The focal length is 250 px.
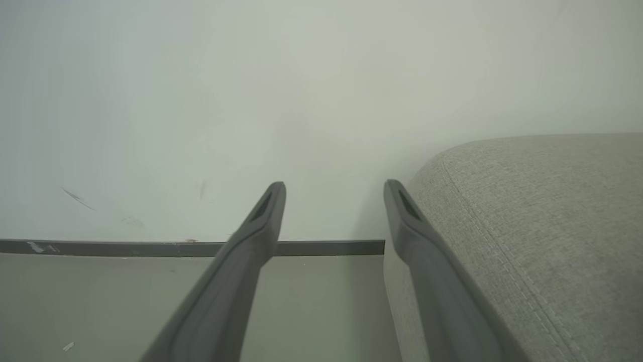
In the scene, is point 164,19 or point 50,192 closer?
point 164,19

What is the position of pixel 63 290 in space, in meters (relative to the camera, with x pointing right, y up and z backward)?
(-0.520, -0.223, -0.468)

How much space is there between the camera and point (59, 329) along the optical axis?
1.342 ft

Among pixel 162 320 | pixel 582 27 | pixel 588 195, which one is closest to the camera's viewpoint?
pixel 588 195

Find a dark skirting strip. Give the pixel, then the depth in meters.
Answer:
(126,248), 0.519 meters

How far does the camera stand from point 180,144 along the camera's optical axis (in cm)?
36.9

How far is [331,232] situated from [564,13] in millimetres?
445

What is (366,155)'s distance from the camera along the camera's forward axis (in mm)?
377

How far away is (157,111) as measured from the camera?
1.108 feet

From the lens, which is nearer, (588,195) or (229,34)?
(588,195)

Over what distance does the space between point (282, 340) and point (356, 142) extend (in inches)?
13.53

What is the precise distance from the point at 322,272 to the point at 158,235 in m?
0.343

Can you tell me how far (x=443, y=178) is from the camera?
0.236 metres

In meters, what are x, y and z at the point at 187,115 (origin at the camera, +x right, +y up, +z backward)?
(-0.187, 0.088, -0.340)

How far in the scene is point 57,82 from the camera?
0.311 metres

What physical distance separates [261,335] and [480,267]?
0.378m

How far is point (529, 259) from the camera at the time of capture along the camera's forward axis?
0.493ft

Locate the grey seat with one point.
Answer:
(527, 227)

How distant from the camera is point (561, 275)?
136 millimetres
